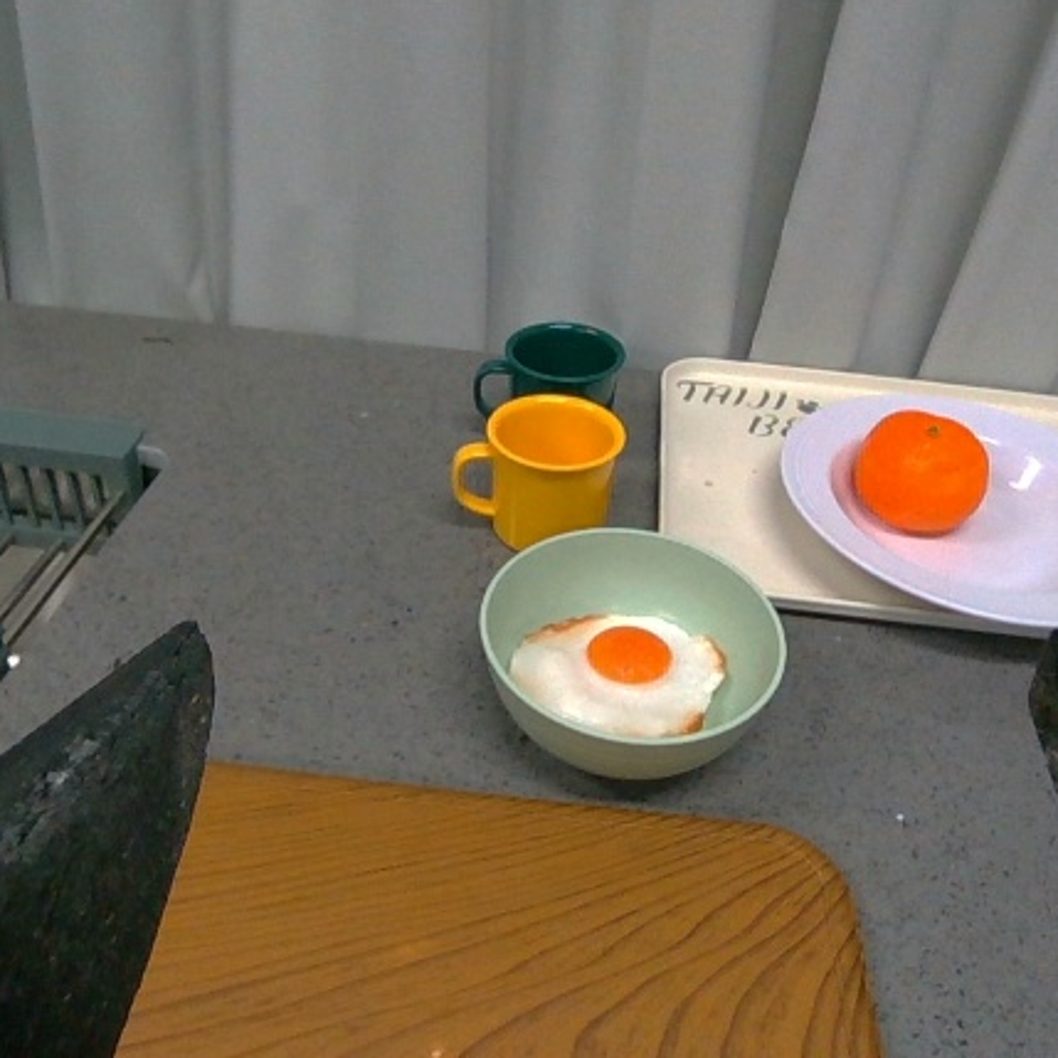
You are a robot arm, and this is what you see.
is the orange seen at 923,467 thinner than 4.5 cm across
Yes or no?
No
